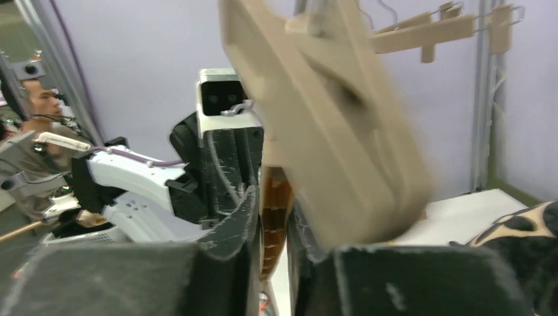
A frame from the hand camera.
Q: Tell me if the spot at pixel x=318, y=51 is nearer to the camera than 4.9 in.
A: Yes
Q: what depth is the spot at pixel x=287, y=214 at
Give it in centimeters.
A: 11.7 cm
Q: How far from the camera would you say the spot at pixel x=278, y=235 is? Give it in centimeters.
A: 12.8 cm
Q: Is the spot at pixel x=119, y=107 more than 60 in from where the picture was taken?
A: No
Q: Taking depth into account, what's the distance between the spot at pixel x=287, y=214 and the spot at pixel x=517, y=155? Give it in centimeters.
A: 90.5 cm
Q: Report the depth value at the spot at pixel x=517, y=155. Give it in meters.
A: 0.757 m
